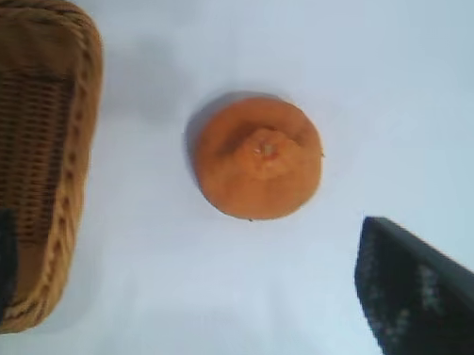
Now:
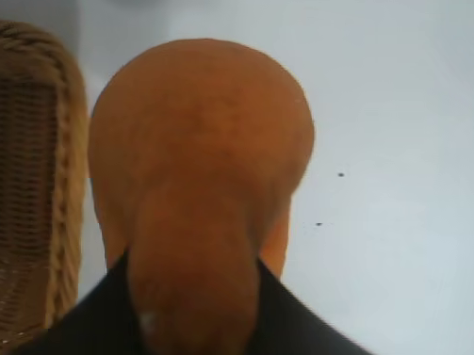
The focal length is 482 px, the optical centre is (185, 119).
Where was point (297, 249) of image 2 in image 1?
[295, 227]
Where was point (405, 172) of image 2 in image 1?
[390, 148]
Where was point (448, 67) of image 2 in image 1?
[417, 52]
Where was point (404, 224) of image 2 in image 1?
[394, 198]
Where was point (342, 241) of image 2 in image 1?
[337, 218]
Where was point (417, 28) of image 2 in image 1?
[387, 20]
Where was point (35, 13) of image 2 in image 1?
hidden
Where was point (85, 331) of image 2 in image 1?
on the gripper
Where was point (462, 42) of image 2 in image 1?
[427, 31]
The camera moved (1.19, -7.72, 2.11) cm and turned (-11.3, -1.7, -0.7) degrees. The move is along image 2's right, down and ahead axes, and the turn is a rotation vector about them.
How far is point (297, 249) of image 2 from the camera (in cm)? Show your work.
In image 1: (295, 227)
Lens distortion: small
With the camera's turn undone = (295, 227) rotated by (11.3, 1.7, 0.7) degrees = (307, 132)
Shift in y = 132 - 249 = -117 px
Pixels from centre = 132 - 119 = 13 px
Depth = (focal length * move down - pixels from centre * move ahead) / shift = (482 * (-7.72) - 13 * 2.11) / (-117) = (-3721.04 - 27.43) / (-117) = -3748.47 / (-117) = 32.0 cm
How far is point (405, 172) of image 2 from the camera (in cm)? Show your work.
In image 1: (390, 148)
Lens distortion: small
With the camera's turn undone = (390, 148) rotated by (11.3, 1.7, 0.7) degrees = (409, 55)
Shift in y = 55 - 172 = -117 px
Pixels from centre = 55 - 119 = -64 px
Depth = (focal length * move down - pixels from centre * move ahead) / shift = (482 * (-7.72) - (-64) * 2.11) / (-117) = (-3721.04 - (-135.04)) / (-117) = -3586 / (-117) = 30.6 cm
